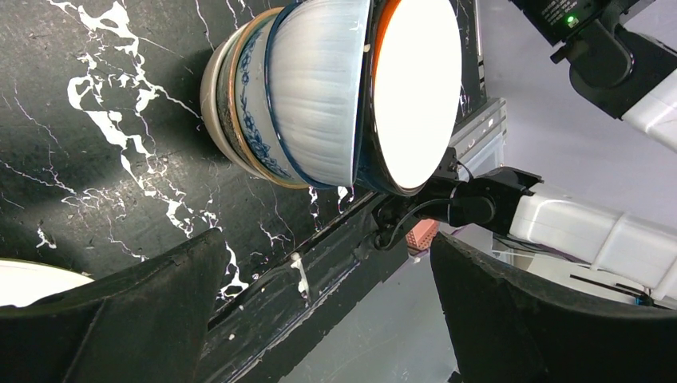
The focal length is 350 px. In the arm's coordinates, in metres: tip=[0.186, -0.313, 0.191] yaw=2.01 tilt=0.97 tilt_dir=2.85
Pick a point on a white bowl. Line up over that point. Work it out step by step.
White bowl: pixel (318, 41)
Going straight down, the gripper lands at: (175, 183)
Error right in the image ≈ 0.022 m
Error up in the image ≈ 0.086 m
Image right, in the arm's axes = (cos(yaw), sin(yaw)) = (cos(2.01), sin(2.01)) = (-0.425, 0.905)
Image up, in the arm's axes = (-sin(yaw), cos(yaw)) = (-0.905, -0.425)
Move = error right · image right + error up · image up = 0.022 · (-0.425, 0.905) + 0.086 · (-0.905, -0.425) = (-0.087, -0.017) m
Goal = tip + move = (0.186, -0.313) + (-0.087, -0.017) = (0.099, -0.330) m
Length of the move = √((-0.087)² + (-0.017)²) = 0.089 m
Lined up to begin with (within 0.02 m)? 0.089 ≥ 0.02, so no
